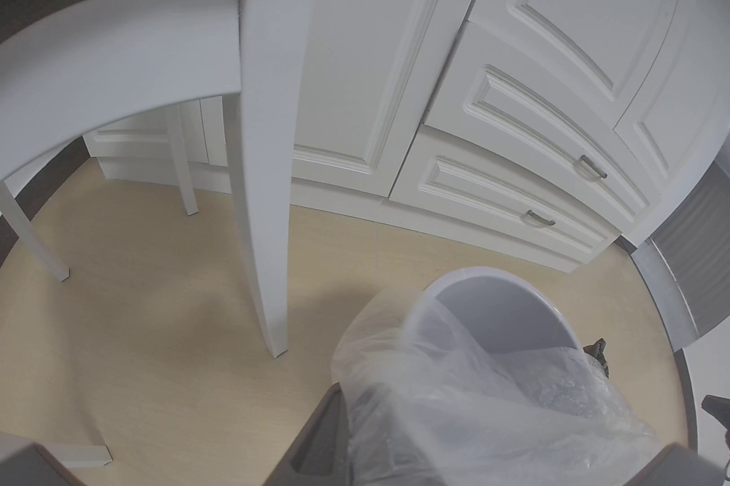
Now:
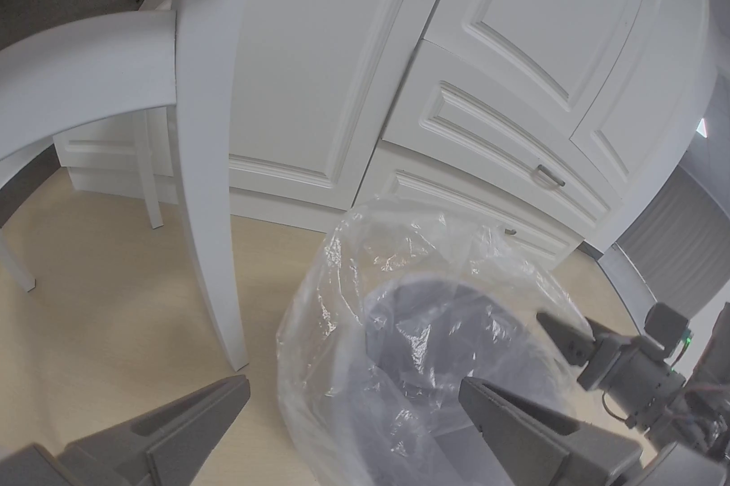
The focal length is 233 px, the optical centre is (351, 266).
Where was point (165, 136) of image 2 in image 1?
[198, 123]
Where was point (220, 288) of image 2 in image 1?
[271, 280]
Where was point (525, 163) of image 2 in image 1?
[569, 153]
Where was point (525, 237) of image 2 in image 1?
[563, 229]
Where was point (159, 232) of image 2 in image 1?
[194, 218]
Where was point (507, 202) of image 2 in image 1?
[547, 192]
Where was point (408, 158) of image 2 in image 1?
[450, 143]
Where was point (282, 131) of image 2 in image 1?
[320, 115]
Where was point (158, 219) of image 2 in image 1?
[193, 205]
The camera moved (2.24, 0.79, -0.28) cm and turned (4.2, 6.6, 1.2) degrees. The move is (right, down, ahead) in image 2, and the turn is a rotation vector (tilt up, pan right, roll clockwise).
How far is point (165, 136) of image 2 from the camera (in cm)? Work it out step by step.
Same point in image 1: (198, 123)
Lens distortion: too large to triangulate
Depth by eye ≈ 34.3 cm
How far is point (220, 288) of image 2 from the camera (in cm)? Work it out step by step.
Same point in image 1: (271, 280)
Lens distortion: too large to triangulate
Depth by eye ≈ 16.7 cm
